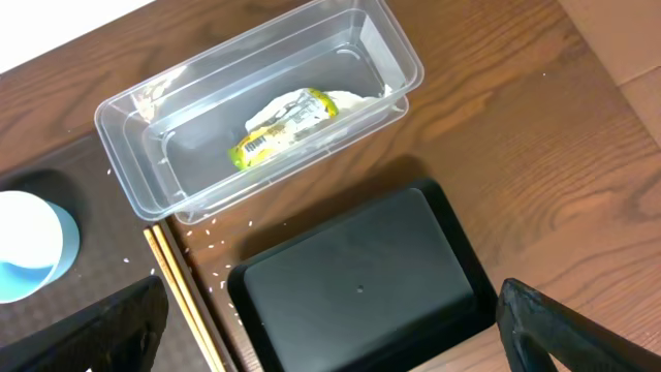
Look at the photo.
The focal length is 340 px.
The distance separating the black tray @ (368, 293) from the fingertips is 330 mm.
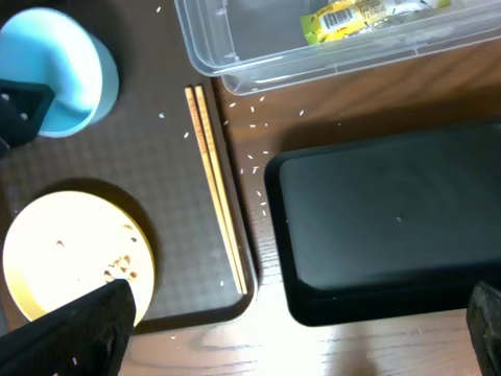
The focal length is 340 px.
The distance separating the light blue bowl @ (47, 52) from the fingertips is 426 mm.
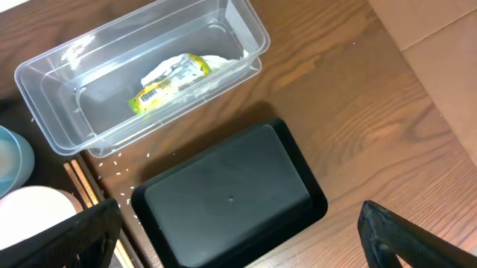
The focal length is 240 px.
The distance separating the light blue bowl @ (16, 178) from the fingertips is 396 mm.
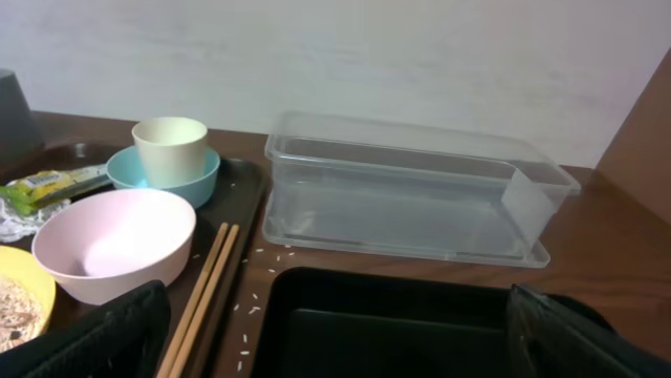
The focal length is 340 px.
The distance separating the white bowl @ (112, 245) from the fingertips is 301 mm.
